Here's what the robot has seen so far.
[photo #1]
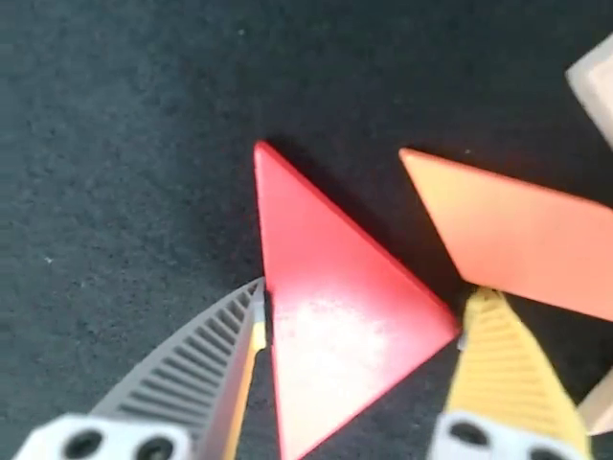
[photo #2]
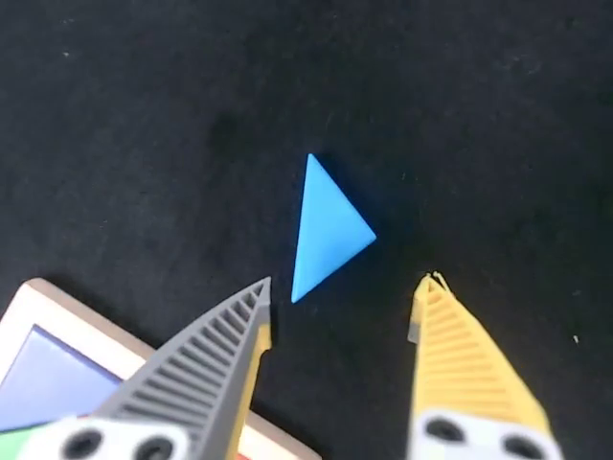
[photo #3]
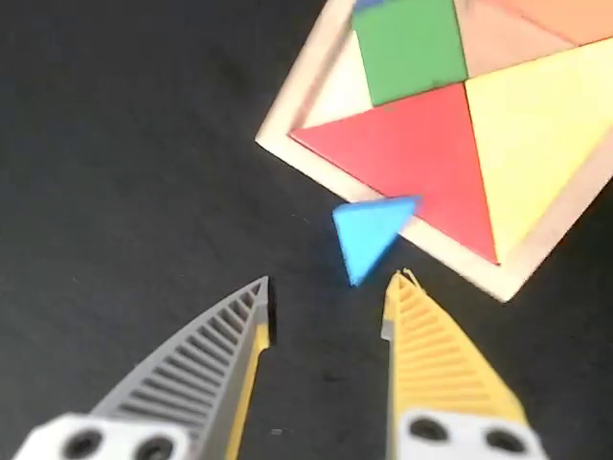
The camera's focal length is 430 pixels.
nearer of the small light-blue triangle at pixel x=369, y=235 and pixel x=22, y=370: the small light-blue triangle at pixel x=369, y=235
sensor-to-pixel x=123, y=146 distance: 22 centimeters
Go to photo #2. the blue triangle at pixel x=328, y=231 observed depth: 13 centimeters
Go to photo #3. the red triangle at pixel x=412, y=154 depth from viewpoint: 17 centimeters
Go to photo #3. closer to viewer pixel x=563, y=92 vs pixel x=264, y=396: pixel x=563, y=92
